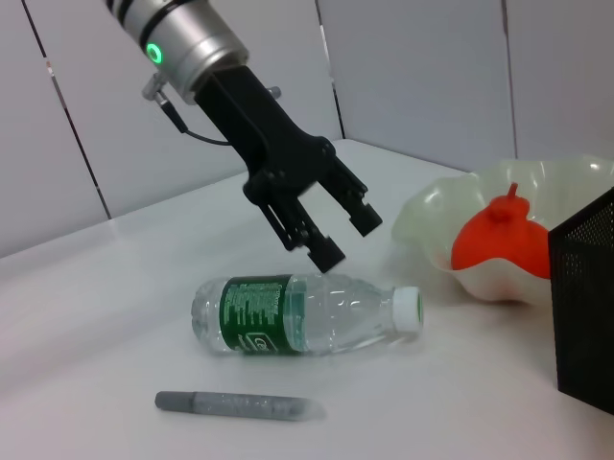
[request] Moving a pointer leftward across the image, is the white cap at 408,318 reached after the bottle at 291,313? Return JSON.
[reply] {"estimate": "no"}
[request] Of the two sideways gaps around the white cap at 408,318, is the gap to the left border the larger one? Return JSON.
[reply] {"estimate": "yes"}
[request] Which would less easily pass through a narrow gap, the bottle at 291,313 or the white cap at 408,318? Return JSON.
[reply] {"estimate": "the bottle"}
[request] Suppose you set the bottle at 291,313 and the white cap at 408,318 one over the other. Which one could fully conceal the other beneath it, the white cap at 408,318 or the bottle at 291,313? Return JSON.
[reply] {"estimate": "the bottle"}
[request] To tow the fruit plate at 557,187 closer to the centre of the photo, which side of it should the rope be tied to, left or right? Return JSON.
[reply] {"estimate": "left"}
